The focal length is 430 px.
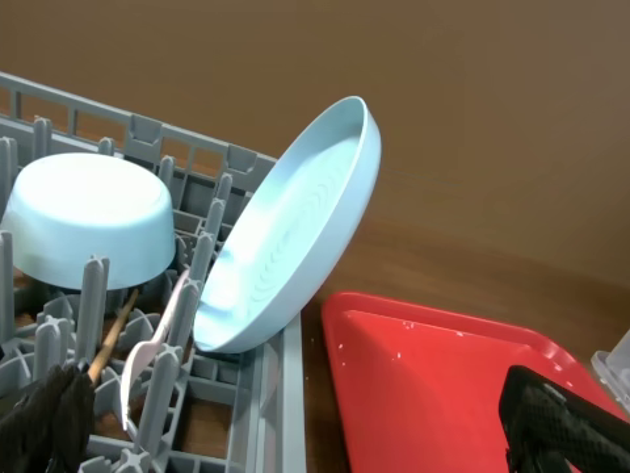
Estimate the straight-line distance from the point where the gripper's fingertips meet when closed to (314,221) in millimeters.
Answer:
185

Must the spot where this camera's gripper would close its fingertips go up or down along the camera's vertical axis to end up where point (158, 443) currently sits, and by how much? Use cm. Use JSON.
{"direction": "down", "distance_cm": 7.3}

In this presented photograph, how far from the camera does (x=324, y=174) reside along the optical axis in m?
0.29

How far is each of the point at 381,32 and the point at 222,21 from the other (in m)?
0.19

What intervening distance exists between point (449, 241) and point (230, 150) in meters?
0.40

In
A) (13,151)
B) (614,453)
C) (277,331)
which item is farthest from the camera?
(13,151)

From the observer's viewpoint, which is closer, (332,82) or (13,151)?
(13,151)

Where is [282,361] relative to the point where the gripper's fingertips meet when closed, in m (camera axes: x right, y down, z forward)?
(-0.010, 0.025, 0.106)

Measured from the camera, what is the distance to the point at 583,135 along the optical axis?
618 mm

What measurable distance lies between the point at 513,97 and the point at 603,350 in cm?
34.5

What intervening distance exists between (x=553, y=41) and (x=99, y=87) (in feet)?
1.91

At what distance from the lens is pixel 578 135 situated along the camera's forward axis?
0.62 meters

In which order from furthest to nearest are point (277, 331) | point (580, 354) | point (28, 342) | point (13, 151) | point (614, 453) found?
point (580, 354) > point (13, 151) > point (28, 342) > point (277, 331) > point (614, 453)

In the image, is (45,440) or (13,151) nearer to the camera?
(45,440)

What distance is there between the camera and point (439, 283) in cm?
53.9

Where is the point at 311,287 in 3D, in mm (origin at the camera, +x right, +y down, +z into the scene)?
(-2, 23, 191)

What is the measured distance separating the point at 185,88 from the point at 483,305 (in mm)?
467

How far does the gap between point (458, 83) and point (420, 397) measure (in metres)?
0.41

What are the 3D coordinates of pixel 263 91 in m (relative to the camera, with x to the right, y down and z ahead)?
(-0.068, -0.189, 0.553)

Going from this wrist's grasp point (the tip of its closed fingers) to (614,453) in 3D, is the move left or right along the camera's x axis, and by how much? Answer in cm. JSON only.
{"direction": "right", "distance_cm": 4.9}

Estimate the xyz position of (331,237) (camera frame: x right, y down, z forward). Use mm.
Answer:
(7, 0, 185)

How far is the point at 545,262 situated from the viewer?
732mm

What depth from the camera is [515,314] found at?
1.775 ft

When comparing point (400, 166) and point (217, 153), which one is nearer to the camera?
point (217, 153)

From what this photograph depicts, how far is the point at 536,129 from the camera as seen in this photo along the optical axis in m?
0.61

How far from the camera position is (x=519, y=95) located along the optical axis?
1.905ft

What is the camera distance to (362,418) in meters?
0.32
